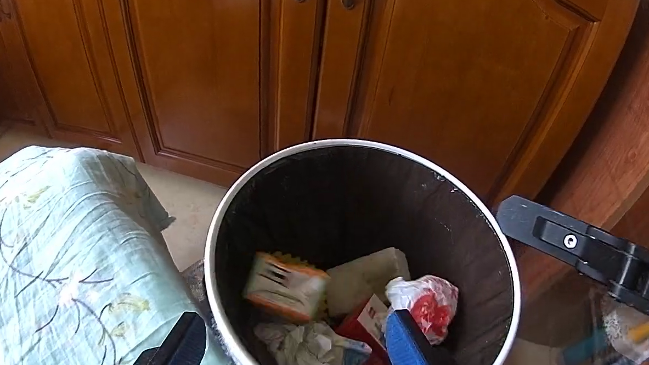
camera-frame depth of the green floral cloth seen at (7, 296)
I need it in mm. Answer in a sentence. The z-distance from the camera to the green floral cloth seen at (7, 296) is 187 millimeters.
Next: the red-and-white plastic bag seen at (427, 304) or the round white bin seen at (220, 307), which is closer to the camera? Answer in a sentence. When the red-and-white plastic bag seen at (427, 304) and the round white bin seen at (220, 307) are compared by distance to the camera, the closer is the round white bin.
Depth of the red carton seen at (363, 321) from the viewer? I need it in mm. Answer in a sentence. Along the camera's viewing axis, the red carton seen at (363, 321) is 242 millimeters out.
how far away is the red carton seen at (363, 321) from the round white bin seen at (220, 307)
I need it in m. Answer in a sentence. The straight-line distance between the round white bin seen at (220, 307) and the red carton seen at (363, 321) is 0.122 meters.
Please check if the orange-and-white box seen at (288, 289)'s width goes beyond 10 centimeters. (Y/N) N
